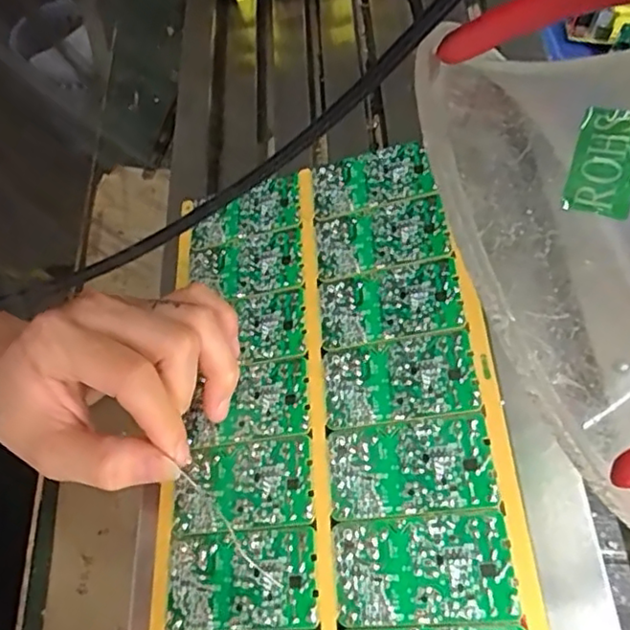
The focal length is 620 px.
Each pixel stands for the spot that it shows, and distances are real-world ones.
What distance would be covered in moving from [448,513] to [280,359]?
0.10 metres

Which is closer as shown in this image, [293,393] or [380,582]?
[380,582]

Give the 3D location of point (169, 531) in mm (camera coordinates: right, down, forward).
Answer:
(-62, 93, 257)

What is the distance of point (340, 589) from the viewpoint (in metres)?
0.23

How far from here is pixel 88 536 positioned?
30.9 cm

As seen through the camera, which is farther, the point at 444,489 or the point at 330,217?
the point at 330,217

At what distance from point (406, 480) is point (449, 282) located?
9.0cm

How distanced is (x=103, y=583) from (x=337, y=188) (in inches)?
9.27

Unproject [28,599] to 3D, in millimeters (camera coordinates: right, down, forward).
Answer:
(-143, 142, 291)

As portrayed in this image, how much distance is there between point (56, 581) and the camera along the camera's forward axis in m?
0.30

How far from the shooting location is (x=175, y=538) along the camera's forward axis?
0.25 m

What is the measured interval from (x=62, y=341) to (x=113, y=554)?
0.440 feet

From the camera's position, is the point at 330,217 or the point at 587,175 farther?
the point at 330,217

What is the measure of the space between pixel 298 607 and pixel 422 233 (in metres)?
0.17

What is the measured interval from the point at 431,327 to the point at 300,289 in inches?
2.63

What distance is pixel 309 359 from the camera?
27.9 cm

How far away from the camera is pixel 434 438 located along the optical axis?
246mm

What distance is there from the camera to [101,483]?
0.779 feet

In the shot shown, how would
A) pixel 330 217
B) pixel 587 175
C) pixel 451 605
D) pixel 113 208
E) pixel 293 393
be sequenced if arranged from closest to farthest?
pixel 587 175 < pixel 451 605 < pixel 293 393 < pixel 330 217 < pixel 113 208

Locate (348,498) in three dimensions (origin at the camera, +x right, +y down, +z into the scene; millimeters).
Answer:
(13, 73, 243)

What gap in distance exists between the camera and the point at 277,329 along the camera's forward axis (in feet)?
0.96

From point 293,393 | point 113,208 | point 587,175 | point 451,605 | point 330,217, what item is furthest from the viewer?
point 113,208

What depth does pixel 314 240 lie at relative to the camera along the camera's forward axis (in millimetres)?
314
